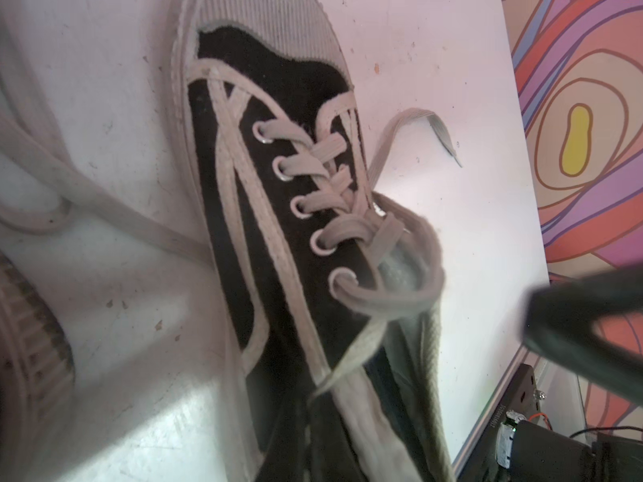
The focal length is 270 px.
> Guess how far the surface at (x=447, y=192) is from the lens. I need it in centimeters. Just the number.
26.8
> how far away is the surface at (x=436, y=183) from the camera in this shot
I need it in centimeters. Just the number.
25.6
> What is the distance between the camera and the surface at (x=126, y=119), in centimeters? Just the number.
10.5
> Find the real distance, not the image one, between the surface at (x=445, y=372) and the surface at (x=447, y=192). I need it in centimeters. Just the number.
15.5
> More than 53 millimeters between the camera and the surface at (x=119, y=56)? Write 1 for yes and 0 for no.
1
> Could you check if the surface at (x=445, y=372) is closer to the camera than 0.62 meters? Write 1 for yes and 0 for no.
1
